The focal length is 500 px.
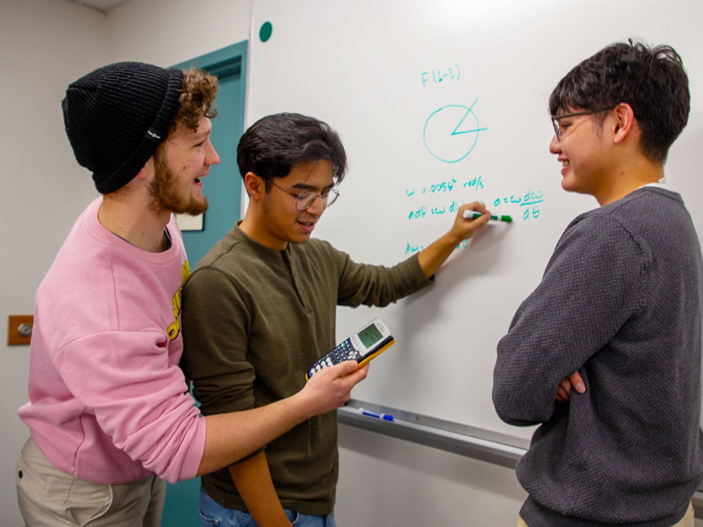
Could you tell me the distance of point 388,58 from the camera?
4.06 ft

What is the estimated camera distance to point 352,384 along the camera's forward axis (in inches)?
36.0

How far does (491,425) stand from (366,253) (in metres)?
0.52

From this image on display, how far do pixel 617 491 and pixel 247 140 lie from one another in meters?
0.86

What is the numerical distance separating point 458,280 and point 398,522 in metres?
0.62

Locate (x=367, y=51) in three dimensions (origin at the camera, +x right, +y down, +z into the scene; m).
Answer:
(0.04, -0.54, 1.28)

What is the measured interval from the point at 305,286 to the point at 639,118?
26.5 inches

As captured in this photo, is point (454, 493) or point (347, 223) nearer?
point (454, 493)

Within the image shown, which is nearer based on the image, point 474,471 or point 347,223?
point 474,471

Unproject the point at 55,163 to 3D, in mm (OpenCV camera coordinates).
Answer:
(-1318, -447, 2250)

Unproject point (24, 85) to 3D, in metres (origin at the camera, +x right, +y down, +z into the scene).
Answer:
(-1.38, -0.75, 2.14)

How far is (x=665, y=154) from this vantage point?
2.48 feet

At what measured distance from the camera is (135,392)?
77cm

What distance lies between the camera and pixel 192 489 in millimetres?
1800

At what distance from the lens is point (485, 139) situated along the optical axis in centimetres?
108

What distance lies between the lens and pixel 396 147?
1.23 m

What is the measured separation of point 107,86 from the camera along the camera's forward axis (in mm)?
788

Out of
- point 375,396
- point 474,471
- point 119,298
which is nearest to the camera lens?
point 119,298

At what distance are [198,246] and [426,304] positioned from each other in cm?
110

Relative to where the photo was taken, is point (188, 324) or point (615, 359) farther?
point (188, 324)

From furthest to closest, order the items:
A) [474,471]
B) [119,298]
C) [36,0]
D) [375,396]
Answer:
[36,0]
[375,396]
[474,471]
[119,298]

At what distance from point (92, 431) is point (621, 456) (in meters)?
0.83

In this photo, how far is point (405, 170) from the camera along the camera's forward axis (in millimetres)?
1216
